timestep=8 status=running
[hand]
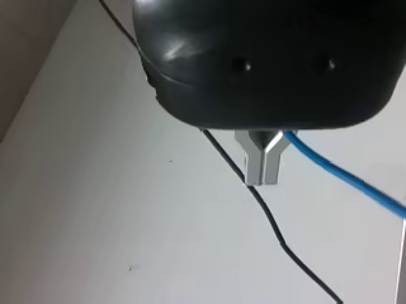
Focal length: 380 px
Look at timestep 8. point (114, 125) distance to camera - 89.6 cm
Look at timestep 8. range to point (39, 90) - 115.8 cm
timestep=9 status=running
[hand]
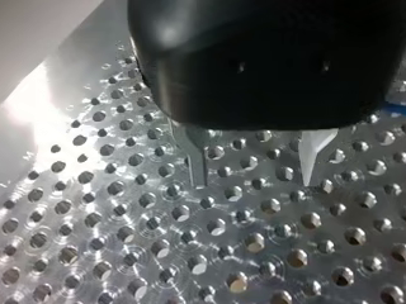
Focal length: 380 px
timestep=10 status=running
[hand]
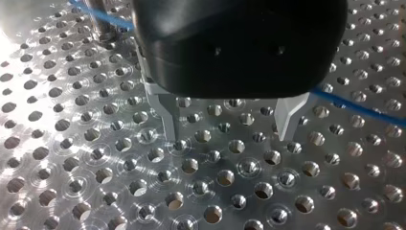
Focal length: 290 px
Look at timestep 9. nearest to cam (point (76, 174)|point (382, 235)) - point (382, 235)
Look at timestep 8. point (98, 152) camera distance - 87.9 cm
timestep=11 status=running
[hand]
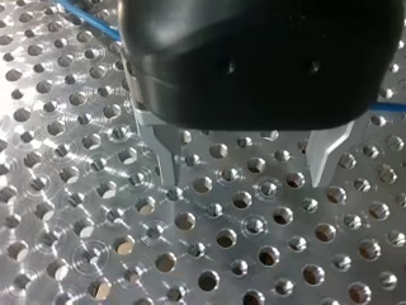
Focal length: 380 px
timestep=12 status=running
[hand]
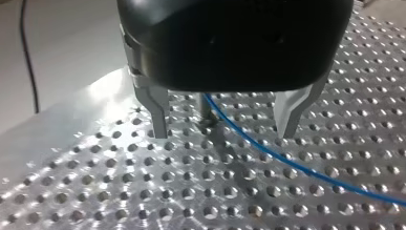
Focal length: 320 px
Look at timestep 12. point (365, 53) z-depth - 32.5 cm
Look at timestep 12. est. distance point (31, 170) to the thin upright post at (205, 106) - 13.7 cm
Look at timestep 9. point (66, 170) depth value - 22.3 cm
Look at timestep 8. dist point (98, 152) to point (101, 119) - 9.6 cm
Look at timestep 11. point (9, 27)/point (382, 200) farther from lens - point (9, 27)
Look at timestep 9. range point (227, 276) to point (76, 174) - 10.5 cm
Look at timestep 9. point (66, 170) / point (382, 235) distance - 16.9 cm
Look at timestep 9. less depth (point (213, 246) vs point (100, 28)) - point (213, 246)
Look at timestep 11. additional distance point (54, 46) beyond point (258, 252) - 5.9 cm
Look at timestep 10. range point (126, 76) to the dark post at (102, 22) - 4.6 cm
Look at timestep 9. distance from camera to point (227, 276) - 17.0 cm
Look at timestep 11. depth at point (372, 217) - 17.6 cm
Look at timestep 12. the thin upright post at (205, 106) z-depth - 24.9 cm
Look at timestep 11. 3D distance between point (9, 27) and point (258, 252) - 19.3 cm
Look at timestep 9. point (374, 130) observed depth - 20.2 cm
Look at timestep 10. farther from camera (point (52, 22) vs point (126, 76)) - point (52, 22)
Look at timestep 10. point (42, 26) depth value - 22.8 cm
